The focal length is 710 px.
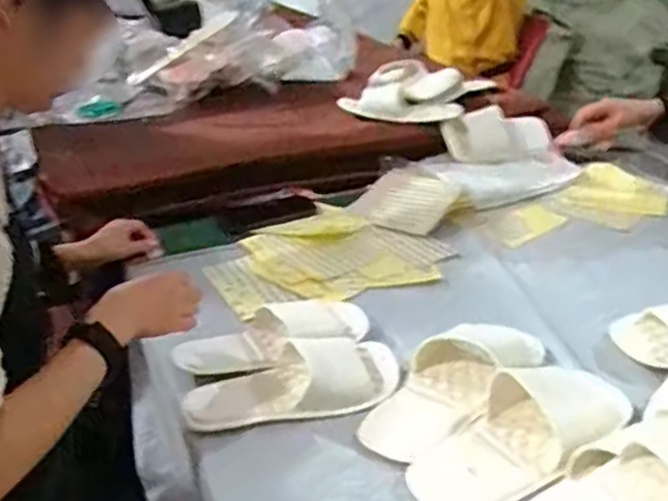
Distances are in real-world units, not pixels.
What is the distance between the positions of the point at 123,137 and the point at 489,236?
67.2 cm

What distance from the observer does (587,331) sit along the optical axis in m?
1.000

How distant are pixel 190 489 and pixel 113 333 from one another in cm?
22.1

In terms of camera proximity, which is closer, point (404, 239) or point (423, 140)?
point (404, 239)

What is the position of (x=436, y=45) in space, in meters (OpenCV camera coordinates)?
(0.315, -0.628, 2.182)

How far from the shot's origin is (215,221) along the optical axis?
1.276 meters

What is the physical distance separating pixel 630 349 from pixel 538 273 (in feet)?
0.874

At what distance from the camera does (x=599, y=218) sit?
1235mm

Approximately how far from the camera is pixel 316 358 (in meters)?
0.815

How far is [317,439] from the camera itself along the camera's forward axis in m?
0.734

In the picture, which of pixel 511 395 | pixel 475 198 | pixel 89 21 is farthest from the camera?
pixel 475 198

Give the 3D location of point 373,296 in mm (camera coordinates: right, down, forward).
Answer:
(57, 66, 1017)

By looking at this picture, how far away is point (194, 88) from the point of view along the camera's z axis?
145.2 centimetres

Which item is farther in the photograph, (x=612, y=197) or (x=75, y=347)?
(x=612, y=197)

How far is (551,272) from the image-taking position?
110.5cm

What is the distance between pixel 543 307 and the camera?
104.2cm

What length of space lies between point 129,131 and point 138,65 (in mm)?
371

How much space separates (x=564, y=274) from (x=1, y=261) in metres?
0.803

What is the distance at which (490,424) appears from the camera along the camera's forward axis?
0.746 metres

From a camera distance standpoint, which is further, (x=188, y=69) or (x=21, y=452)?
(x=188, y=69)

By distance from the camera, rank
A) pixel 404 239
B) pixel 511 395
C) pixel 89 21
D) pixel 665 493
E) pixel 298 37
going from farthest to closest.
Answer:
pixel 298 37 → pixel 404 239 → pixel 511 395 → pixel 89 21 → pixel 665 493

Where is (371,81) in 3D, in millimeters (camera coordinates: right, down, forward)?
(78, -355, 1500)

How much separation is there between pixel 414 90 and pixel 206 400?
2.752 feet
